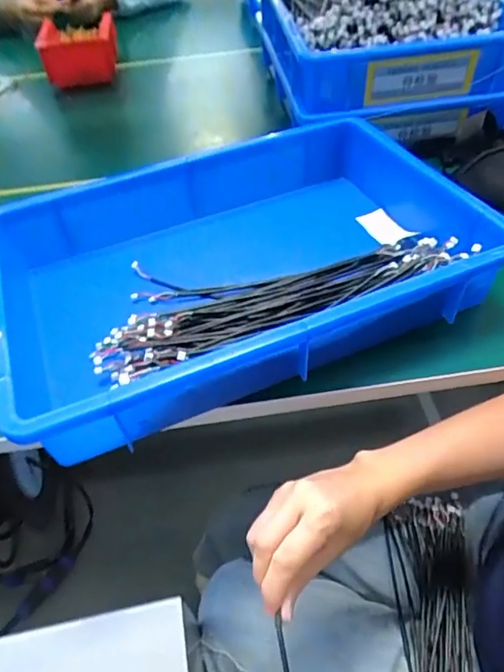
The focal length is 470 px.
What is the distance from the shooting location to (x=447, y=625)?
17.12 inches

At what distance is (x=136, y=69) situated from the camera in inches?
40.48

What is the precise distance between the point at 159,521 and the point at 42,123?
1129mm

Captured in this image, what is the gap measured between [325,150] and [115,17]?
1.133 metres

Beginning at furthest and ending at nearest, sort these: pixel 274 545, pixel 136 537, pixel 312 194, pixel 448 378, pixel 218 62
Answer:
pixel 136 537, pixel 218 62, pixel 312 194, pixel 448 378, pixel 274 545

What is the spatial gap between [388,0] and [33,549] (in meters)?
1.169

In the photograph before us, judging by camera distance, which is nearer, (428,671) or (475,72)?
(428,671)

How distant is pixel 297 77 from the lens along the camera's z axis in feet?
2.180

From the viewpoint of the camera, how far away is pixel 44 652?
0.385 meters

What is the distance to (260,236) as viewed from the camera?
59.1cm

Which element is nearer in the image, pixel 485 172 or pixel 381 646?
pixel 381 646

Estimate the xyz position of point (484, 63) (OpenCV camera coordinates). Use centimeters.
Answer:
(26.1, -30.6, 53.8)

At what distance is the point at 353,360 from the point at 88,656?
0.328 m

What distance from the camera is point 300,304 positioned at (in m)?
0.436

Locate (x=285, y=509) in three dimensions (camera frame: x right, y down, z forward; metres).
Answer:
(0.022, 0.115, 0.314)

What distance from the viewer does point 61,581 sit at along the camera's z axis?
3.171 ft

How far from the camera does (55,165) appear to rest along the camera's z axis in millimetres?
1472

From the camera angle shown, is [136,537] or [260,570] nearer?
[260,570]

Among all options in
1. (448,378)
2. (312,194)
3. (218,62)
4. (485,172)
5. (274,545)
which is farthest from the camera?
(218,62)

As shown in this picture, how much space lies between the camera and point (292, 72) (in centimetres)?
68.0

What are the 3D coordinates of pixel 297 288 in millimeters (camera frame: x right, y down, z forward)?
(44, -45, 455)

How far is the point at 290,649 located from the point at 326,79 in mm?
658

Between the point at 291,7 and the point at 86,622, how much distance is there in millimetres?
878
